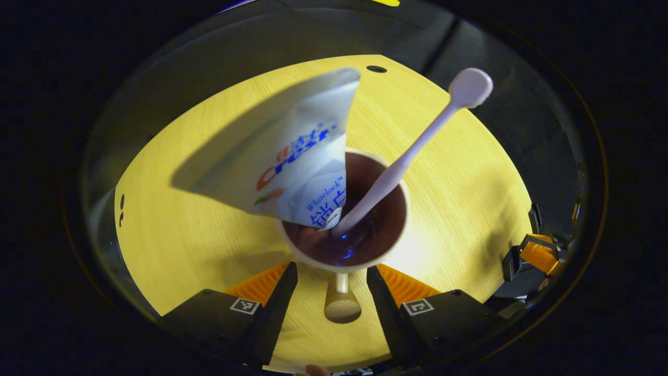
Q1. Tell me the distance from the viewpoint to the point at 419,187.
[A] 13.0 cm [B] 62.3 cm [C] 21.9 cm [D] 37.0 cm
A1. C

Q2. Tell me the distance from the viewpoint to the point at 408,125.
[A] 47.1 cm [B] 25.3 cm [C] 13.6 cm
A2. B

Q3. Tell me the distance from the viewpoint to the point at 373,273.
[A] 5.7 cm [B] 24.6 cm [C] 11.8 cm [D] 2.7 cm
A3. C

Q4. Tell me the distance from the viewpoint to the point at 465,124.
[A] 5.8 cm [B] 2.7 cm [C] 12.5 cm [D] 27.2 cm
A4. D

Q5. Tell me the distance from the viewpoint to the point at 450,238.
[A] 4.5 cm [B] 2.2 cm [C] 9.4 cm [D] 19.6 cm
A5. D

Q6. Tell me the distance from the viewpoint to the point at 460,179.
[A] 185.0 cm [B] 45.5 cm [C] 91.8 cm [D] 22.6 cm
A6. D

